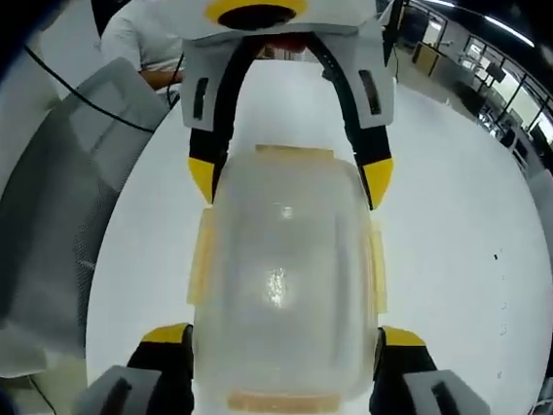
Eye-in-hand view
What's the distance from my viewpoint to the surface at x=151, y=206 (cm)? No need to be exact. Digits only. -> 22
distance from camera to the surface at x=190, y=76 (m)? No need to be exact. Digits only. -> 0.10
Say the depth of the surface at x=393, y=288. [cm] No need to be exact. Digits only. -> 17
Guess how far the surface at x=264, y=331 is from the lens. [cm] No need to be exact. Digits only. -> 12
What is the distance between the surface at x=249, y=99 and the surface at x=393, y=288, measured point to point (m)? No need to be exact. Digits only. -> 0.36
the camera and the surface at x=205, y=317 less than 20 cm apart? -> Yes.
